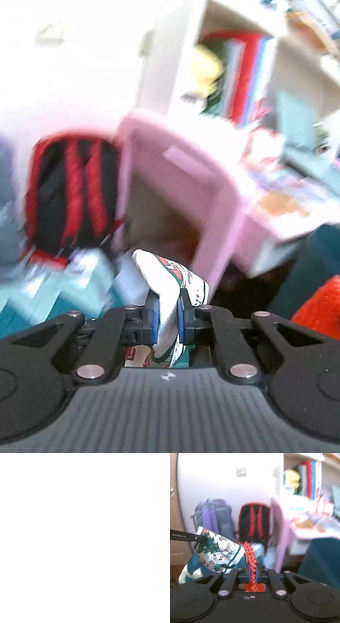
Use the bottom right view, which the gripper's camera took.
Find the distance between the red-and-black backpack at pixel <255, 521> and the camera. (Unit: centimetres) The depth is 80.1 centimetres.
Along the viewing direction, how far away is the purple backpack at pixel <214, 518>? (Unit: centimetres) Estimated at 67.3 centimetres.
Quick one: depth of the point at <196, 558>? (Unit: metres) Somewhere near 0.701 metres.
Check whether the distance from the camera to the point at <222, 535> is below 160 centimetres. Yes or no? yes
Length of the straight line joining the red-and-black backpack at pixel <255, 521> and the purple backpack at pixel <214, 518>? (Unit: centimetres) About 32.7 centimetres.
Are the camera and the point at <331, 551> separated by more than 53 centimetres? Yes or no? no
